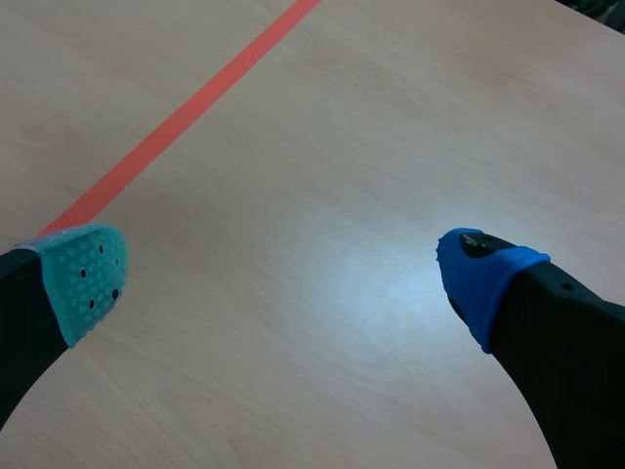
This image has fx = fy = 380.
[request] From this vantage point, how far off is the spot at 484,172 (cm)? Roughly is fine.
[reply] around 36 centimetres
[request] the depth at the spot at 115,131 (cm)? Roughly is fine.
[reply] around 32 centimetres
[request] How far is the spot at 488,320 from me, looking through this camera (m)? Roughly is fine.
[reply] around 0.09 metres
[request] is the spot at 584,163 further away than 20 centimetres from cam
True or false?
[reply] true
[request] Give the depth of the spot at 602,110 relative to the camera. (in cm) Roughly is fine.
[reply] around 42 centimetres
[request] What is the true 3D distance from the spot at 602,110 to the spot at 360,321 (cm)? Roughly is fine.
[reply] around 38 centimetres
